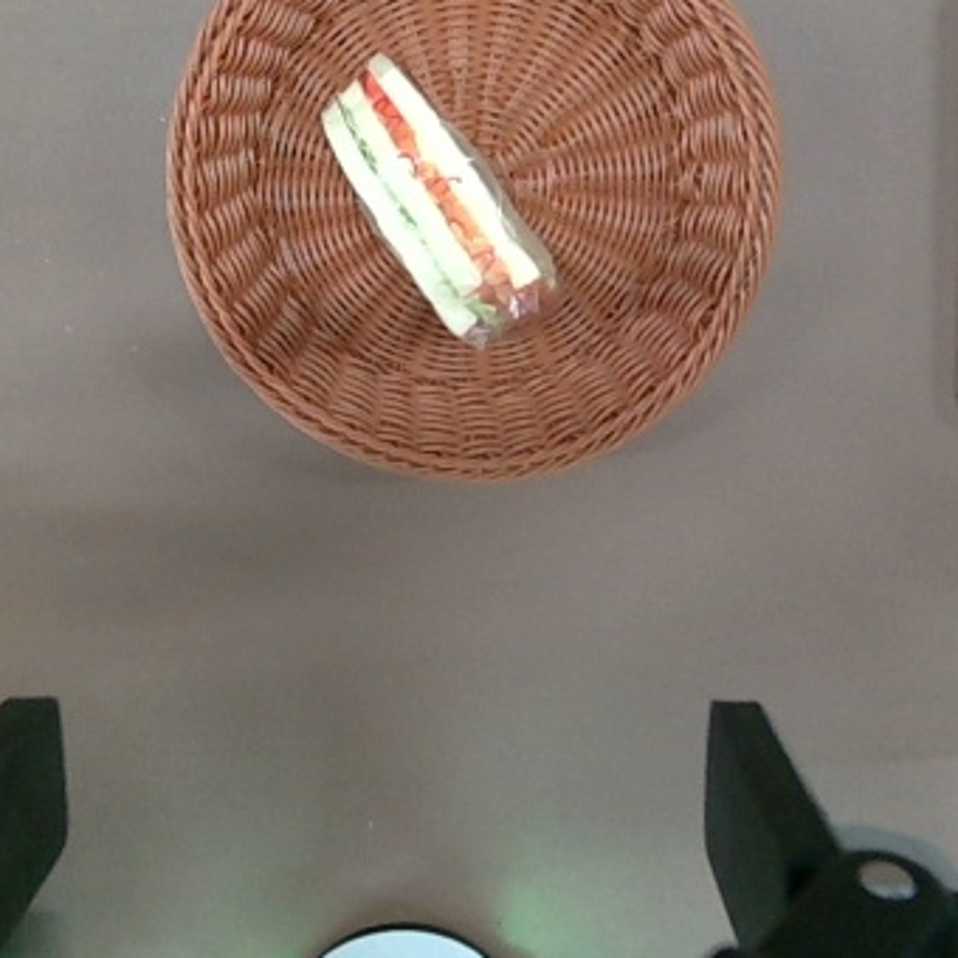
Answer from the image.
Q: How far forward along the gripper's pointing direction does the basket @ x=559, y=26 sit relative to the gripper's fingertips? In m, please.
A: roughly 0.410 metres
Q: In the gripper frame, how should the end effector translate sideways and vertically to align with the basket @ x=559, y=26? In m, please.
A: right: 0.056 metres, then up: 0.156 metres
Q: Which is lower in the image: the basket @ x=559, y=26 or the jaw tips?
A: the jaw tips
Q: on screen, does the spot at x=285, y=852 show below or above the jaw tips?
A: below
